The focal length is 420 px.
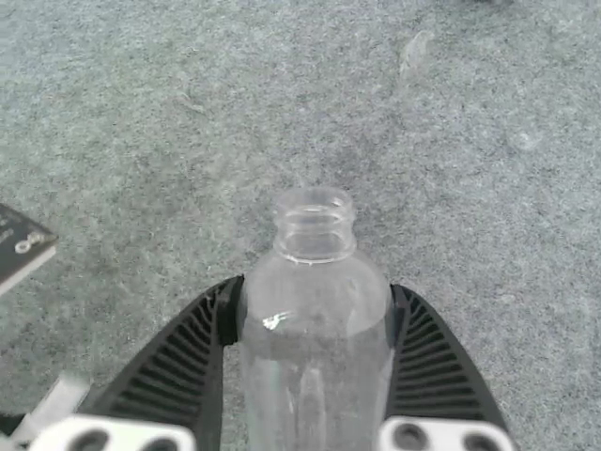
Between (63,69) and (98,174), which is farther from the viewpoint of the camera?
(63,69)

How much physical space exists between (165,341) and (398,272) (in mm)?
187

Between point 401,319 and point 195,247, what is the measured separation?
183mm

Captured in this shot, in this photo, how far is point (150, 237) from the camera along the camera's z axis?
274 mm

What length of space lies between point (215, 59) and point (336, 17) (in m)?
0.105

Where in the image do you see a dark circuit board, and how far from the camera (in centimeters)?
[23,246], 13.5 centimeters

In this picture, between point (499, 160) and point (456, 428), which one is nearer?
point (456, 428)

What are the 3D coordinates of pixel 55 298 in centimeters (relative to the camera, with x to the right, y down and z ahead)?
(-15.5, 4.4, 25.9)

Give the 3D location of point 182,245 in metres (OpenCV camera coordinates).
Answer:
(-0.081, 0.012, 0.271)

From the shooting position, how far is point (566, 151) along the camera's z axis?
0.972 ft

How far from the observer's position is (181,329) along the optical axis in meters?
0.106

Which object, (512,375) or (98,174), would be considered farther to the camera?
(98,174)

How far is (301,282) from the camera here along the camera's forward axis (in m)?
0.123

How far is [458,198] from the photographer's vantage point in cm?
28.3

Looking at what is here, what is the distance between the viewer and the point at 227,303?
119 mm

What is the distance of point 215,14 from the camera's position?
35.0 centimetres

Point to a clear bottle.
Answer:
(315, 311)

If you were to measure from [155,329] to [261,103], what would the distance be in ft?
0.568

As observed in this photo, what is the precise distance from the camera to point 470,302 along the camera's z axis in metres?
0.257
